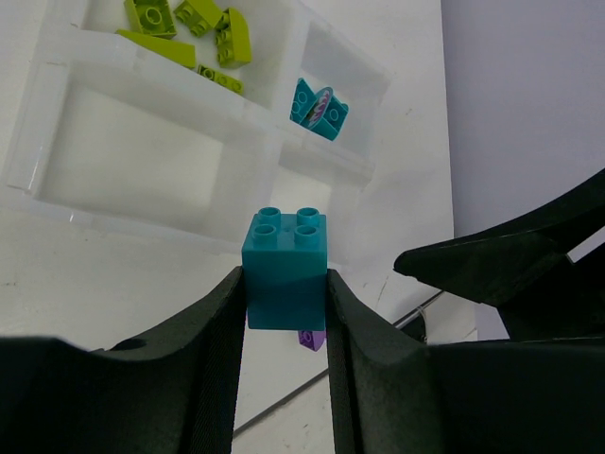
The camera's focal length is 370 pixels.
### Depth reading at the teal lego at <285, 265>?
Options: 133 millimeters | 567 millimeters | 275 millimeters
133 millimeters

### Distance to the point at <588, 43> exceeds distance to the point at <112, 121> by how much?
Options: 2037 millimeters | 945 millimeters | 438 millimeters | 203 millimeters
203 millimeters

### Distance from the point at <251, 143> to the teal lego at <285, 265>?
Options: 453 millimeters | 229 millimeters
229 millimeters

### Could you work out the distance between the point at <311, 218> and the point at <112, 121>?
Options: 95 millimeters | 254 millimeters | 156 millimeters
254 millimeters

